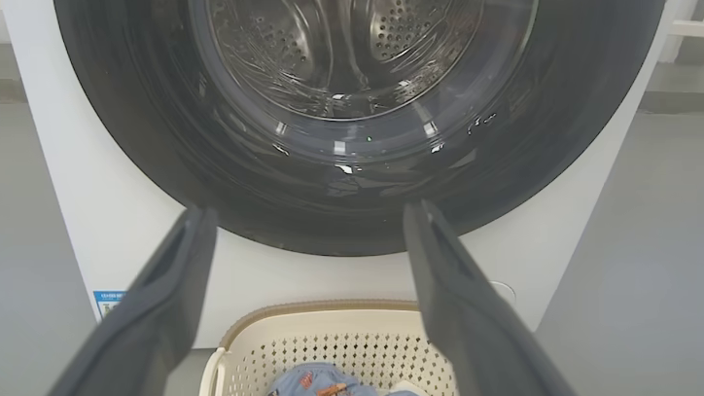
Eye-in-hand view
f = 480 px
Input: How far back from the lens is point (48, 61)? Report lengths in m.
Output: About 0.383 metres.
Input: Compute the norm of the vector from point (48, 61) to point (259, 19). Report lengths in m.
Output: Best guess: 0.185 metres.
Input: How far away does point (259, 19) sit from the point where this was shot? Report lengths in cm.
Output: Approximately 42.8 centimetres.
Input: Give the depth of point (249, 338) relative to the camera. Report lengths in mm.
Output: Close to 551 millimetres.
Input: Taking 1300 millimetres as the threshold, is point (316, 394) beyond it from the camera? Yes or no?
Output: no
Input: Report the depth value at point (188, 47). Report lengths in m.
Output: It's about 0.388 metres away.
